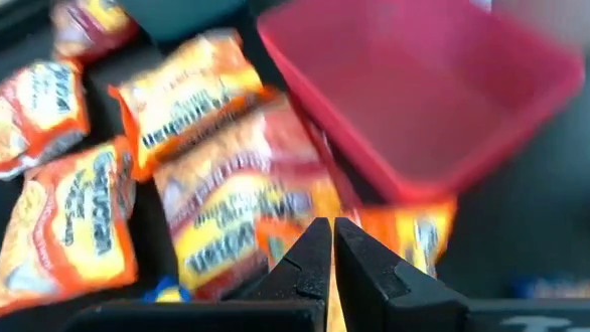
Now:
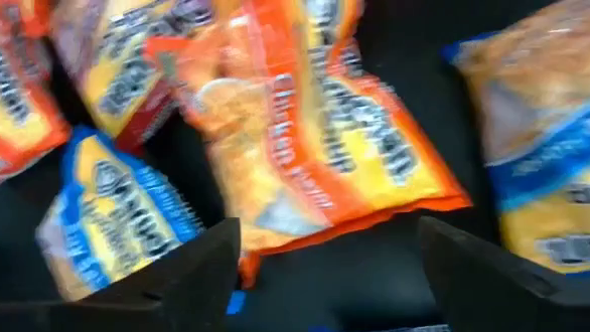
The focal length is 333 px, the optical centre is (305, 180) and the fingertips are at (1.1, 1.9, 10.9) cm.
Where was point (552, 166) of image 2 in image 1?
out of view
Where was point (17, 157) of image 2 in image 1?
[78, 287]
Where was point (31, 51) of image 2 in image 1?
[127, 192]
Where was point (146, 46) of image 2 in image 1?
[254, 225]
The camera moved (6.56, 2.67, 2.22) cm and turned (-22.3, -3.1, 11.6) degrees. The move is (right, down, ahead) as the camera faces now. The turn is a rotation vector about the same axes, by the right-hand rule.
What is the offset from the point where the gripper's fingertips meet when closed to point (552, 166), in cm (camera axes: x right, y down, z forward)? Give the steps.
In image 1: out of view, so can't triangulate
Depth ≈ 12.9 cm
Right of the camera = (x - centre x) × depth / focal length = (552 - 305) × 12.9 / 333 = 9.6 cm
Down from the camera = (y - centre y) × depth / focal length = (166 - 180) × 12.9 / 333 = -0.5 cm
Offset = (right, down, depth) - fingertips = (9.6, -0.5, 12.9) - (1.1, 1.9, 10.9) = (8.5, -2.4, 2.0) cm
Between the fingers? no
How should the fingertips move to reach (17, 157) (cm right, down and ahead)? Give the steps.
In image 1: (78, 287)
Lens distortion: small
With the camera's turn undone = (78, 287) rotated by (22.3, 3.1, -11.6) degrees = (128, 191)
Parallax in x = 128 - 17 = 111 px
Pixels from centre = 128 - 305 = -177 px
Depth = (focal length × move right - pixels from centre × move ahead) / parallax = (333 × 6.56 - (-177) × 2.22) / 111 = (2184.48 - (-392.94)) / 111 = 2577.42 / 111 = 23.2 cm
Right of the camera ≈ -20.4 cm
Down from the camera ≈ -1.7 cm
Offset = (right, down, depth) - fingertips = (-20.4, -1.7, 23.2) - (1.1, 1.9, 10.9) = (-21.5, -3.6, 12.3) cm
Between the fingers? no
